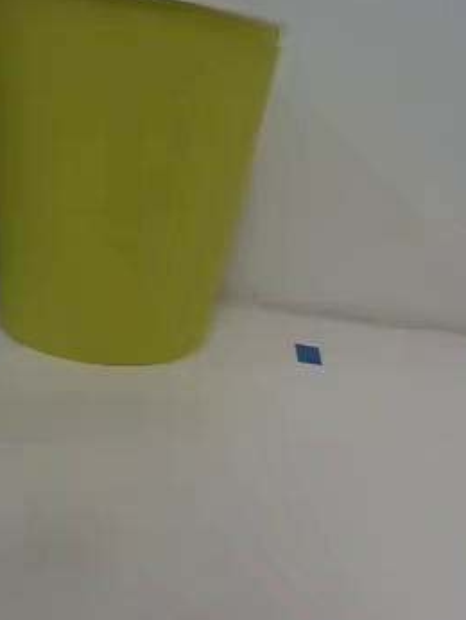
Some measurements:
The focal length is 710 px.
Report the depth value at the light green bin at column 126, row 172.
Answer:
419 mm
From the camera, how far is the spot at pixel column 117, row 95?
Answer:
399 mm
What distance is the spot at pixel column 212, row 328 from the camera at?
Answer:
566 mm
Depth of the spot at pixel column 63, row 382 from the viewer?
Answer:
437 mm
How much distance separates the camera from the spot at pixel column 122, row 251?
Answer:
440 mm
